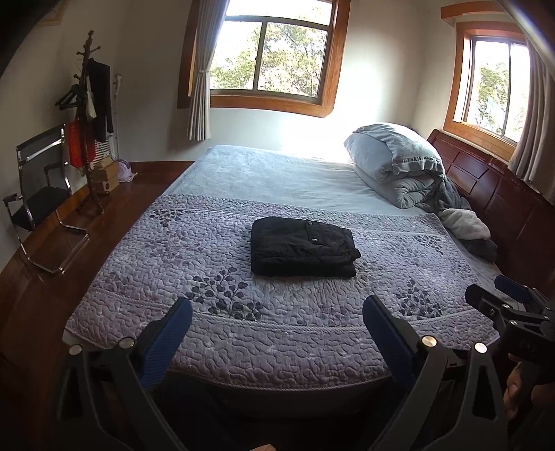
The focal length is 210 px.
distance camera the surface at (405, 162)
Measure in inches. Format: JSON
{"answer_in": 40.7}
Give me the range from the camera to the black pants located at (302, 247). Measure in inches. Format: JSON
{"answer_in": 24.7}
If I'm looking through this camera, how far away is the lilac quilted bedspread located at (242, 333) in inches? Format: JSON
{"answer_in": 16.9}
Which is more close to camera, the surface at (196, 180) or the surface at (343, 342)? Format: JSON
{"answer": "surface at (343, 342)"}
